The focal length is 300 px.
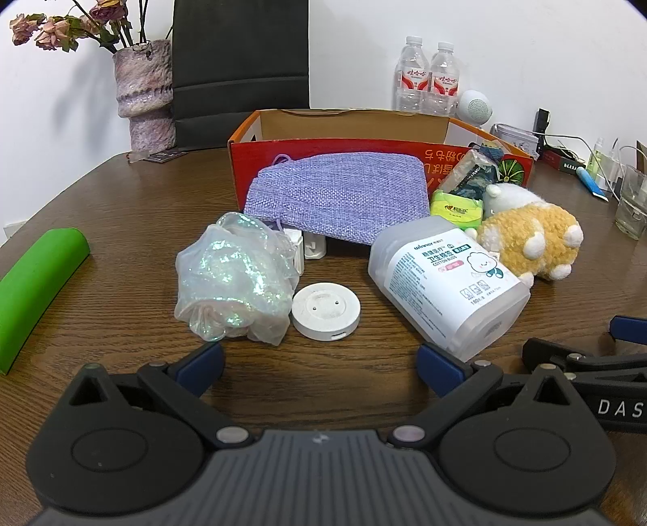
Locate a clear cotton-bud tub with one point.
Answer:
(445, 279)

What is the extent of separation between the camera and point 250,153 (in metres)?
0.246

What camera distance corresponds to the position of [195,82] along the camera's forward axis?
42.3 centimetres

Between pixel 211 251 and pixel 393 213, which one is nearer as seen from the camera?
pixel 211 251

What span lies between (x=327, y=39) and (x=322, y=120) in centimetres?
23.5

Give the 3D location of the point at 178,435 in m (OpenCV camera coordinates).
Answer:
(-0.032, 0.036, 0.053)

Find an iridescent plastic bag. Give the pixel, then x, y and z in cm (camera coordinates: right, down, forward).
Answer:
(231, 279), at (-4.6, 0.4, 14.4)

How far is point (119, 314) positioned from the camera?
0.572ft

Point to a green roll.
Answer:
[37,287]

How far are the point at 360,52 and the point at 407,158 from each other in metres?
0.427

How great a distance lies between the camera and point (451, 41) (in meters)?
0.457

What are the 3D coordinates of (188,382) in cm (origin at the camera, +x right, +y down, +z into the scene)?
(-5.0, 4.1, 9.9)

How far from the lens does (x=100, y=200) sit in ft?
1.116

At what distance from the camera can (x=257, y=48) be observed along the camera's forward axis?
1.317 ft

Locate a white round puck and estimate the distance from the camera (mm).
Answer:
(326, 312), 170 mm

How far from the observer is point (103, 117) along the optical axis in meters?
0.526

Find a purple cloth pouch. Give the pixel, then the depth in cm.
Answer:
[340, 194], 20.9 cm

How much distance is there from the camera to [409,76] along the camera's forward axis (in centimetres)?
47.9

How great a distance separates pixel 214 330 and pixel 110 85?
72.9 cm

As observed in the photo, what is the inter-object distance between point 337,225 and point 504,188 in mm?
168

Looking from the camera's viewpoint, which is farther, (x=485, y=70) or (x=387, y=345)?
(x=485, y=70)

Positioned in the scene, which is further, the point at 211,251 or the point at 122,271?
the point at 122,271

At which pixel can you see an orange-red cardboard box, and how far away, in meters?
(364,145), 0.246 meters
